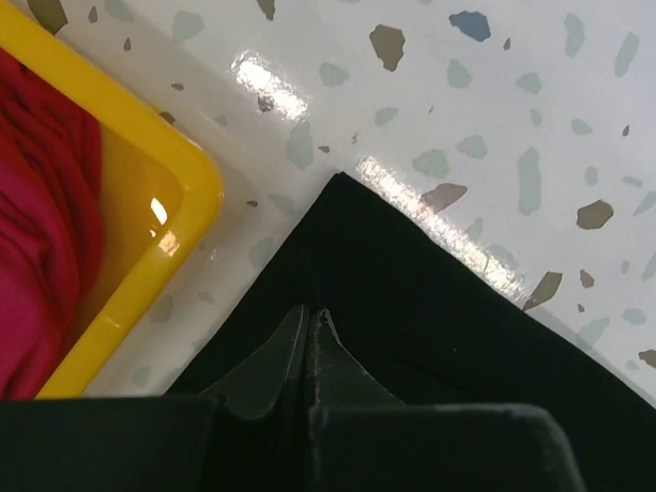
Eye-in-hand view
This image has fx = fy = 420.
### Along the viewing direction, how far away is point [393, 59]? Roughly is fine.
19 cm

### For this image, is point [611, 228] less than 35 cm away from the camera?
Yes

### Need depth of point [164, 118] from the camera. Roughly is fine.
19 cm

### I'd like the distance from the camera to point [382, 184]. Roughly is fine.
20 cm

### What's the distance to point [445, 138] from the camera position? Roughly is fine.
19 cm

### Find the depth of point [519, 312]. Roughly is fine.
21 cm

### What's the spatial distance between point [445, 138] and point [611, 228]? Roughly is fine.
10 cm

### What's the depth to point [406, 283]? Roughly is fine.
21 cm

